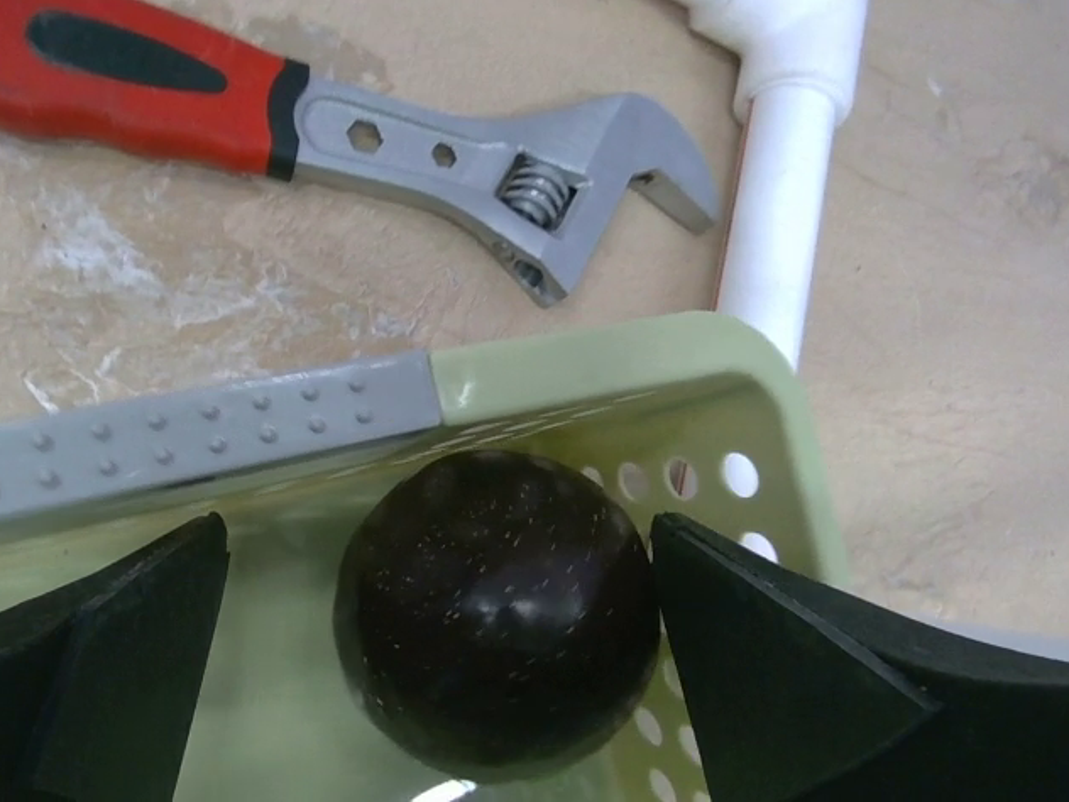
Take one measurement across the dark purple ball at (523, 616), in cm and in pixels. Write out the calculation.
Real size: about 6.0 cm
Edge pixels: (335, 616), (657, 616)
Size in pixels = 657 - 335 = 322 px
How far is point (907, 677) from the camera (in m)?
0.066
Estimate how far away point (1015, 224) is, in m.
0.282
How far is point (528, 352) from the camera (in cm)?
10.8
